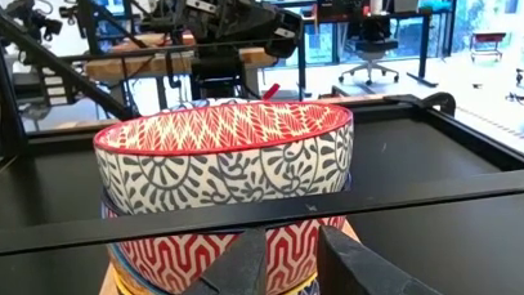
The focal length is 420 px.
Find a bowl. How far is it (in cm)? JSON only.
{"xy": [260, 151], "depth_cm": 15.5}
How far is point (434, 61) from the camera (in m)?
5.294
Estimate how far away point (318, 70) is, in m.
4.883
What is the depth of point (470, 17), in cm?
499.5
